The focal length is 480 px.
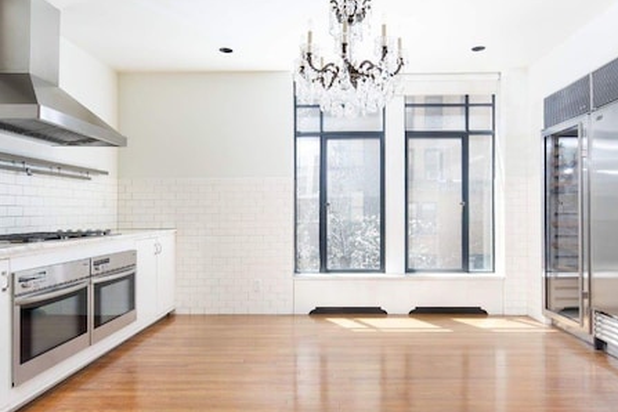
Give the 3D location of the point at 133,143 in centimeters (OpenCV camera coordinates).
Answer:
(-201, -72, 555)

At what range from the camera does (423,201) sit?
560cm

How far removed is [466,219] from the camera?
5.56 m

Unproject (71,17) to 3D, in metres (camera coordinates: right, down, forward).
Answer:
(-1.98, -1.57, 4.07)

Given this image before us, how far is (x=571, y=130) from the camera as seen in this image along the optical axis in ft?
13.8

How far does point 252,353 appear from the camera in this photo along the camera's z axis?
12.6 ft

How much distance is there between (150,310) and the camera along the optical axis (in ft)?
15.1

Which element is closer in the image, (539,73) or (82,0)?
(82,0)

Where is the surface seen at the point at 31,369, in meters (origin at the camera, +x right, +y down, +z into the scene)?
(-1.60, 0.94, 2.75)

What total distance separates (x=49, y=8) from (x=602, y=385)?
15.7ft

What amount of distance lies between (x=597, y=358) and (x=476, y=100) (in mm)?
3181

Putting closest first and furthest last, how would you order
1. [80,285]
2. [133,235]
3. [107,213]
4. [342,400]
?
[342,400] < [80,285] < [133,235] < [107,213]

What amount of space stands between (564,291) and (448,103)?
251 cm

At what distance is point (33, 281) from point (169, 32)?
8.45 feet

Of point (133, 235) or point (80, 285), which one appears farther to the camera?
point (133, 235)

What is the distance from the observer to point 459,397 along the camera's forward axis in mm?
2841

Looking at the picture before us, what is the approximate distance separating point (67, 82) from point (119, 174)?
1.30 meters

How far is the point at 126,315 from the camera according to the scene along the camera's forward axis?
4072 mm

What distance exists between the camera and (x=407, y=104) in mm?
5641

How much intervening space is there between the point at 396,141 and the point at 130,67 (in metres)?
3.09

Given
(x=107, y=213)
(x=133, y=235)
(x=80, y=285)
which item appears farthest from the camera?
(x=107, y=213)

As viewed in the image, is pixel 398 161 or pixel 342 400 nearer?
pixel 342 400

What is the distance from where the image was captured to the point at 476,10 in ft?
12.7
